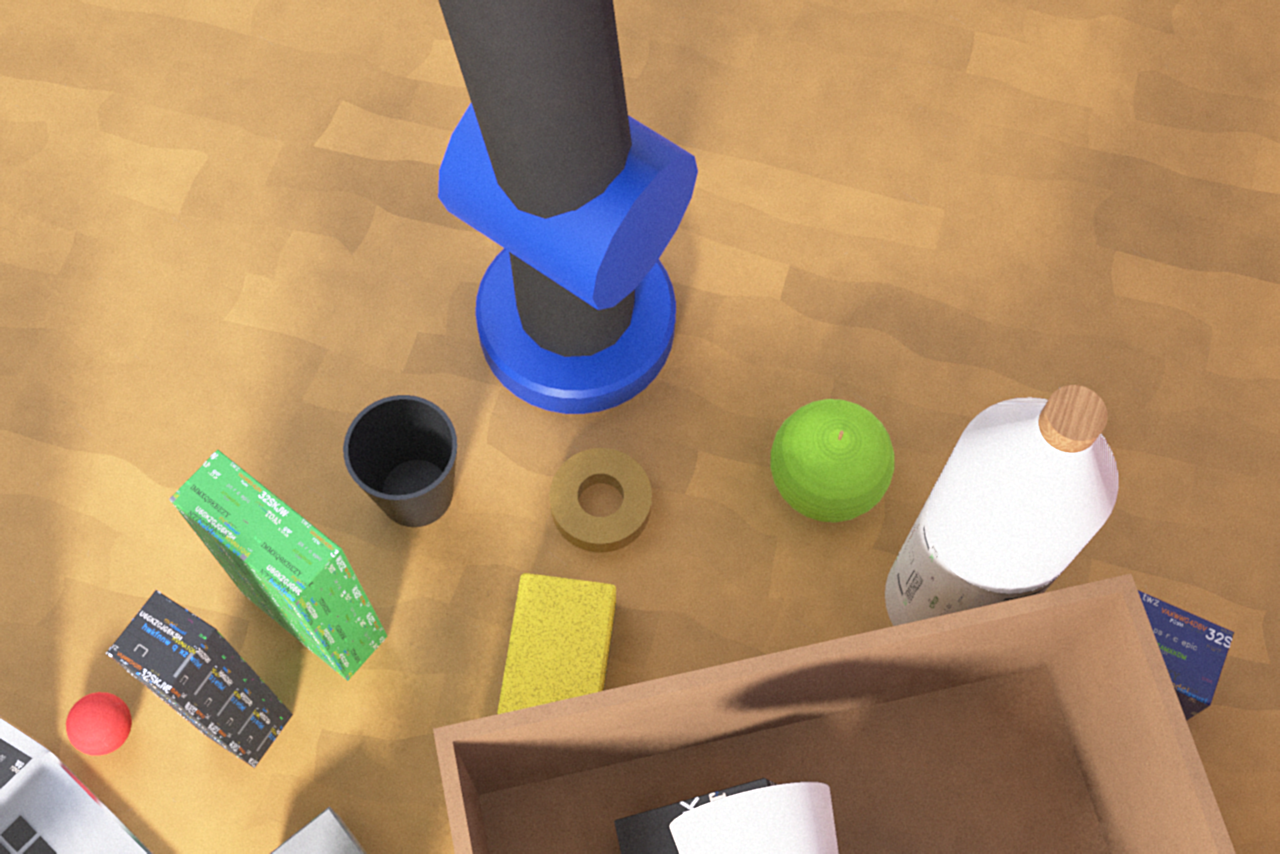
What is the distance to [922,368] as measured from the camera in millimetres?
1093

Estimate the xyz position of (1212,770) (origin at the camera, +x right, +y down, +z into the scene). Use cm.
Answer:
(37.2, 22.3, 98.1)

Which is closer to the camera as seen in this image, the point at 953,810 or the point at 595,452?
the point at 953,810

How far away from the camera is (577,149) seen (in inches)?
31.79

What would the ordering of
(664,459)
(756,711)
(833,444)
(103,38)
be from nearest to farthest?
(756,711) → (833,444) → (664,459) → (103,38)

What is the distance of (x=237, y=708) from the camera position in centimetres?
88.9

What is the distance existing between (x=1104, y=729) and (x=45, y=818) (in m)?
0.660

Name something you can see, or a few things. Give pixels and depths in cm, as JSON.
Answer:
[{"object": "cup", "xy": [404, 458], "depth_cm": 105.1}]

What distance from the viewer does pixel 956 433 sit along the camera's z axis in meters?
1.073

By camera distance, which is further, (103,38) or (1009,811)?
(103,38)

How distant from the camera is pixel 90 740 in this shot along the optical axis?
945 millimetres

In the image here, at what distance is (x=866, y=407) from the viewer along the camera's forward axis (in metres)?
1.080

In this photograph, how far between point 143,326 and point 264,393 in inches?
4.22

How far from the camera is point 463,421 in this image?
3.518 ft

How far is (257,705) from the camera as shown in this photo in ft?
3.008

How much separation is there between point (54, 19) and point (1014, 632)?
2.890 ft

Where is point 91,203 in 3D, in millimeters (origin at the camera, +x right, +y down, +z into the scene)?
(-414, -169, 1140)

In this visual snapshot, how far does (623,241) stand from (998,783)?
0.424 metres
